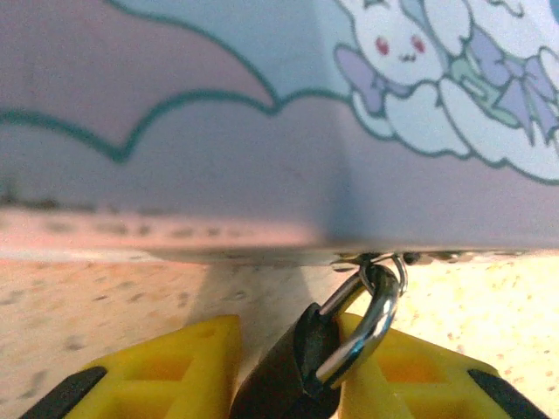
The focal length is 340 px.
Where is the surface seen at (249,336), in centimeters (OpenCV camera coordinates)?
(-0.9, 3.7, 9.8)

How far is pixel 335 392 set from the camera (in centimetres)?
7.2

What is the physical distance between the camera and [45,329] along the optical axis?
0.256 ft

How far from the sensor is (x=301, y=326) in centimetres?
8.4

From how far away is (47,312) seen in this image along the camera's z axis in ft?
0.258

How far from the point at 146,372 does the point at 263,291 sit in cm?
4.2

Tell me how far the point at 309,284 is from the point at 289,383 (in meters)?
0.040

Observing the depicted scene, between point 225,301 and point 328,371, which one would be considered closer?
point 328,371

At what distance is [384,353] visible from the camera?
2.76 inches

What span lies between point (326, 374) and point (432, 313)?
0.079 meters

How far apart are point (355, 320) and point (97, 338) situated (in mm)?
63

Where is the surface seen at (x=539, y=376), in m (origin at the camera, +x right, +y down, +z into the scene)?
(0.115, 0.074, 0.149)

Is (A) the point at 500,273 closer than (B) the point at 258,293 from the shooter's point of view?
No

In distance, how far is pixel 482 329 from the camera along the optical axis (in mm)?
140

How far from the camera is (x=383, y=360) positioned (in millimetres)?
70

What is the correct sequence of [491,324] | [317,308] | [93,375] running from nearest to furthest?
1. [93,375]
2. [317,308]
3. [491,324]

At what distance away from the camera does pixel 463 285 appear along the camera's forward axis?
14.1 cm

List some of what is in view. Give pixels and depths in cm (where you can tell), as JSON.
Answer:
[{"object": "silvery shackle", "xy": [371, 319], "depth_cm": 6.7}, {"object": "padlock", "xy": [293, 371], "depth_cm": 7.4}, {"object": "pale tin", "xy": [263, 131]}]
